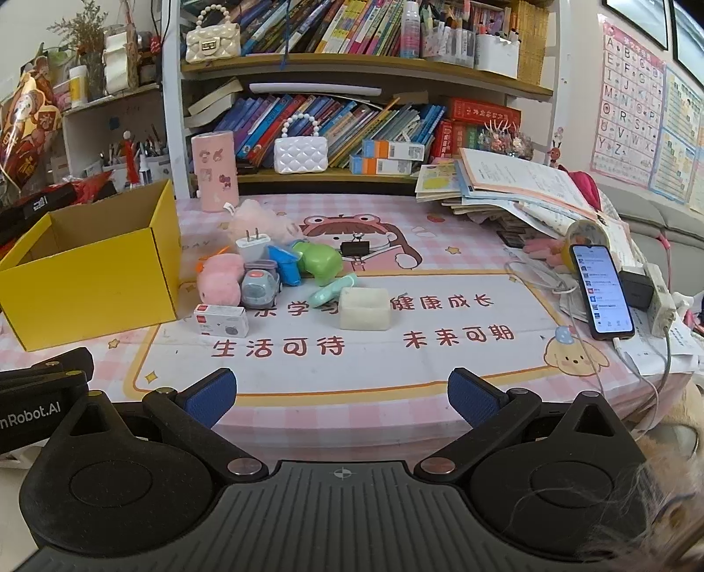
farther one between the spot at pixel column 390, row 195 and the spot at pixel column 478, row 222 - the spot at pixel column 390, row 195
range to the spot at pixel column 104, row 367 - 27.9 cm
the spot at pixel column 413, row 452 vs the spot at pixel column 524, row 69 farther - the spot at pixel column 524, row 69
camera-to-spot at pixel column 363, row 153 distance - 73.0 cm
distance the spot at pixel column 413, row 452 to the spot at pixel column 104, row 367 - 32.2 cm
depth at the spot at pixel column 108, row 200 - 41.1 cm
